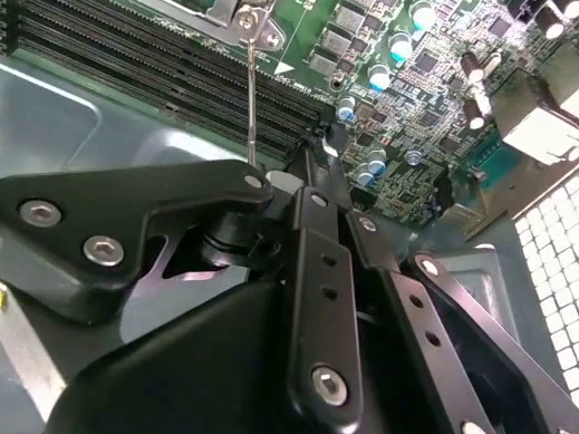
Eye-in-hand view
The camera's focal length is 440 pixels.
Between pixel (124, 136) and pixel (18, 242), the greater distance from the camera belongs to pixel (124, 136).
Between pixel (129, 85) and pixel (565, 160), the greater distance from the camera belongs to pixel (129, 85).
From the look of it, pixel (415, 60) is 176 mm from the camera.
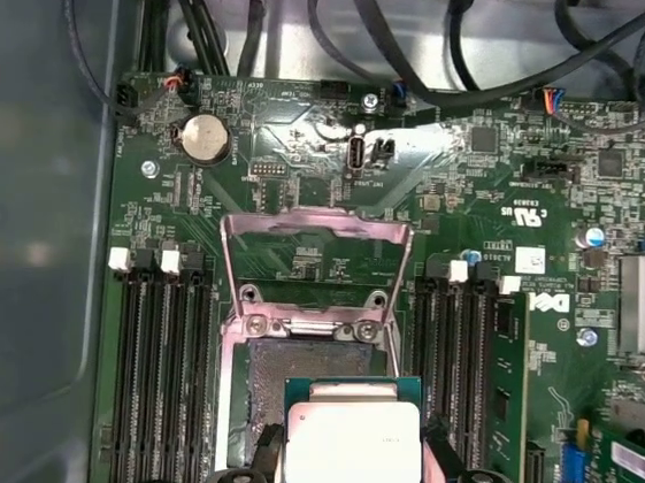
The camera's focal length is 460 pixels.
Between pixel (58, 453) and pixel (251, 38), the greater distance from the camera belongs to pixel (251, 38).
From the look of it, pixel (166, 108) is 205 mm from the camera.
